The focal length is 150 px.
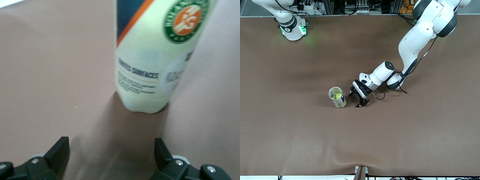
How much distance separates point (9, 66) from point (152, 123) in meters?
0.24

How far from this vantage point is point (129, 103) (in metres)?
0.17

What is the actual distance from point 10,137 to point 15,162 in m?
0.03

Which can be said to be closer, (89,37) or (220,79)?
(220,79)

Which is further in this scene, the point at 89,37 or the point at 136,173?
the point at 89,37

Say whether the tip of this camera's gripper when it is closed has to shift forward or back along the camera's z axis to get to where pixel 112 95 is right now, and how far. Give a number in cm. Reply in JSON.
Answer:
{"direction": "forward", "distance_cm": 4.0}

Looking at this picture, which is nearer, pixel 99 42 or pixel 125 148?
pixel 125 148

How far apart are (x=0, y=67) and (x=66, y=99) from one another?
0.449 ft

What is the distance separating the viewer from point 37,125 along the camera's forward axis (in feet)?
0.57

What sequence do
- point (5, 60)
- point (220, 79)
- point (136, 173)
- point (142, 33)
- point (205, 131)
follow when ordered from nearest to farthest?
point (142, 33)
point (136, 173)
point (205, 131)
point (220, 79)
point (5, 60)

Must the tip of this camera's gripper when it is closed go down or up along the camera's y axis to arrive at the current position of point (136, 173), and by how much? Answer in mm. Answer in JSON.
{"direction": "down", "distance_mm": 20}

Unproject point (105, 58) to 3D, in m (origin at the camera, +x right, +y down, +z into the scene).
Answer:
(-0.027, -0.059, 0.256)

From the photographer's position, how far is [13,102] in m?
0.19

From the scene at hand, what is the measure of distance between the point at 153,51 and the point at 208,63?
0.19 meters

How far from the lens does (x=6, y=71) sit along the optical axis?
23.0 centimetres

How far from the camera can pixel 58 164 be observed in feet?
0.41

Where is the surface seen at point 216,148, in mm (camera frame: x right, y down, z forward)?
(106, 63, 160)

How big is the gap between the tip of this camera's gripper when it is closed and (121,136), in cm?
1.6

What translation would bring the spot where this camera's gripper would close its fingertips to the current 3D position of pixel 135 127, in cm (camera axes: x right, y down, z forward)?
(2.8, -2.0, 1.1)

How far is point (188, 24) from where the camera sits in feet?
0.29

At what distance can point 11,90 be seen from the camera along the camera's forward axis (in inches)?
8.09

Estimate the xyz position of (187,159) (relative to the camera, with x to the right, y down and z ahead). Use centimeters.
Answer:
(7.0, 7.2, 15.2)

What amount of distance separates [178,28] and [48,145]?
6.60 inches

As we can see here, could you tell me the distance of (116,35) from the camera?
12.4 centimetres

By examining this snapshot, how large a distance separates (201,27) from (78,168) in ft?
0.53

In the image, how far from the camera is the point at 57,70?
0.23 m

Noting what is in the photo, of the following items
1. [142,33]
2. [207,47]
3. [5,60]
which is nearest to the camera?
[142,33]
